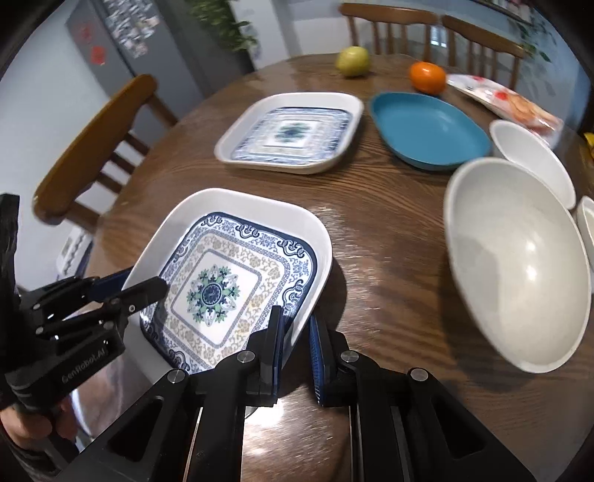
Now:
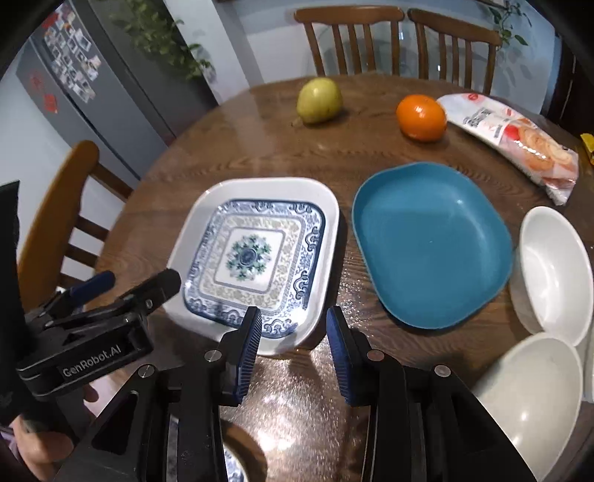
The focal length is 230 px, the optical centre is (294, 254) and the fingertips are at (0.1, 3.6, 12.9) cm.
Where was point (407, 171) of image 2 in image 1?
[408, 97]
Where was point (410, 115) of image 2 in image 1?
[418, 73]
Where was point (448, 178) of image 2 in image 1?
[441, 107]
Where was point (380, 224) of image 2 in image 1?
[388, 125]
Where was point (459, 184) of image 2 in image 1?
[449, 110]
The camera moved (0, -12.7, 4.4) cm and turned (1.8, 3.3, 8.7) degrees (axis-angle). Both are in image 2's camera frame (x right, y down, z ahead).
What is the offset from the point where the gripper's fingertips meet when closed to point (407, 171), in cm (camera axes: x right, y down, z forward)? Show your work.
Match in image 1: (408, 97)
Lens distortion: too large to triangulate
Depth by eye ≈ 17.1 cm
Right of the camera ≈ 9.7 cm
Down from the camera ≈ -7.1 cm
Offset = (right, down, depth) − fingertips = (9.7, -7.1, 17.1) − (0.1, 3.6, 12.9) = (9.6, -10.7, 4.2) cm
Between the fingers? no
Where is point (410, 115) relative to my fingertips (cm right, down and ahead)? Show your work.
Match in image 1: (418, 73)
Lens distortion: too large to triangulate
Depth by eye ≈ 18.7 cm
Right of the camera ≈ 12.1 cm
Down from the camera ≈ -14.6 cm
Offset = (right, down, depth) − fingertips = (12.1, -14.6, 18.7) − (0.1, 3.6, 12.9) = (12.0, -18.2, 5.8) cm
Between the fingers? no
